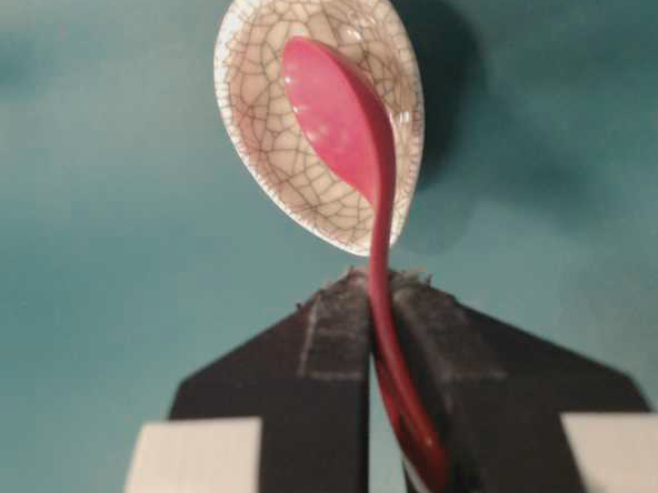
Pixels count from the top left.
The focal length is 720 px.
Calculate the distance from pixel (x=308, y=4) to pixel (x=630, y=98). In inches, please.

3.9in

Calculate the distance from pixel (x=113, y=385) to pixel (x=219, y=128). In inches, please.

4.4in

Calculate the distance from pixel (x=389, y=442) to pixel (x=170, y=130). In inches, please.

5.4in

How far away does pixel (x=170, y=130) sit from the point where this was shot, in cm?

26.6cm

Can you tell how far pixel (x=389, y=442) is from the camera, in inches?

9.8in

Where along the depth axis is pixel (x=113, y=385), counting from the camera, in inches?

11.4in

